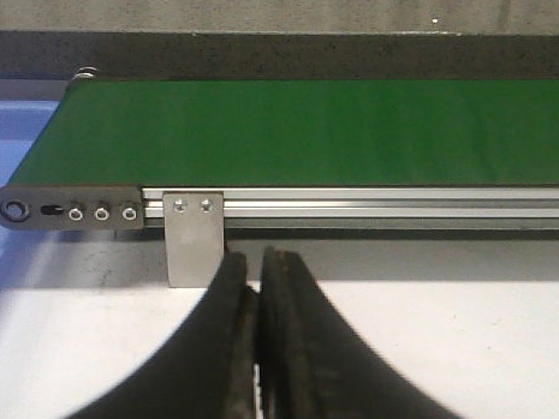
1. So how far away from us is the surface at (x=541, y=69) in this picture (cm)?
50.4 centimeters
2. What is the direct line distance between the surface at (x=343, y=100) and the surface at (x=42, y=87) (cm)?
26.0 centimeters
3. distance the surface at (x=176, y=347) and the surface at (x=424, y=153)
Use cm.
30.5 centimeters
